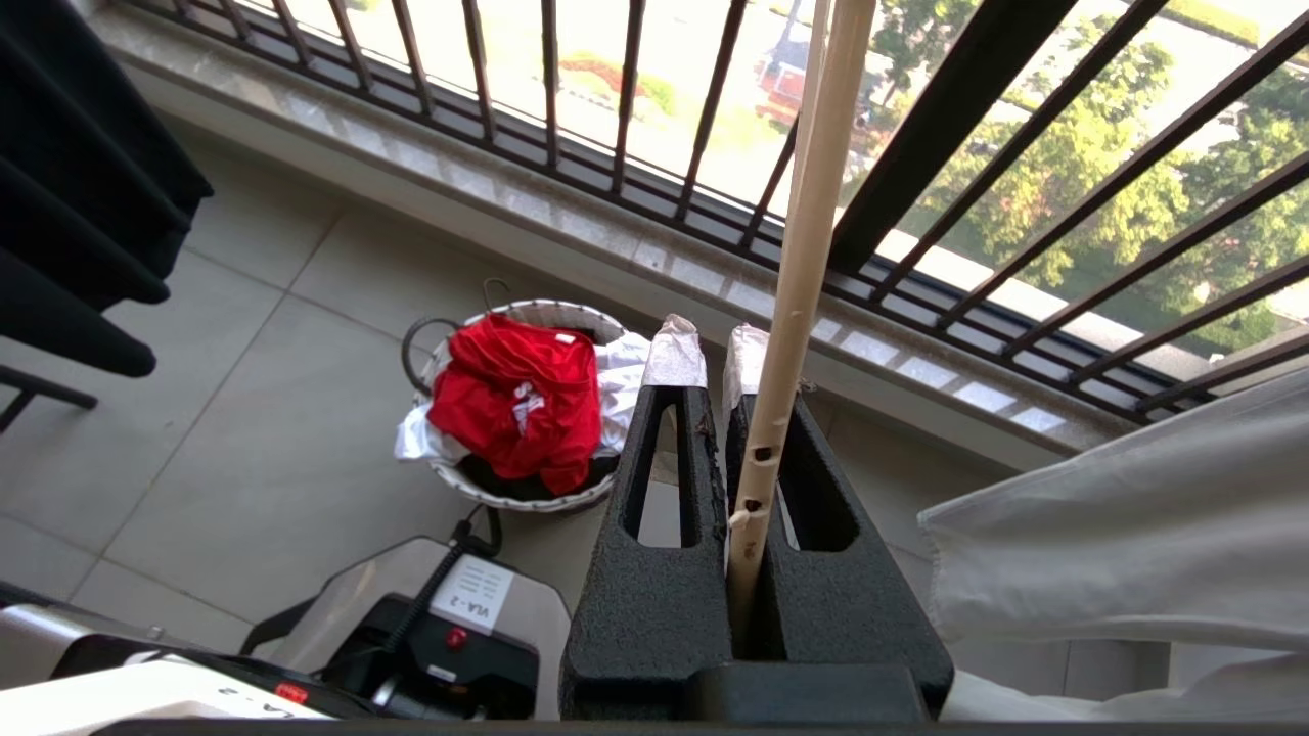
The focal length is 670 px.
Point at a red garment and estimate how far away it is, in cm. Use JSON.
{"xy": [515, 392], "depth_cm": 100.7}
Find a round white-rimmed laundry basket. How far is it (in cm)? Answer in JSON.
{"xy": [547, 313], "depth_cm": 113.9}
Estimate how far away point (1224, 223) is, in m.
0.80
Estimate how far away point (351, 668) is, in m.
1.00
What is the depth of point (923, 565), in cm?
136.9
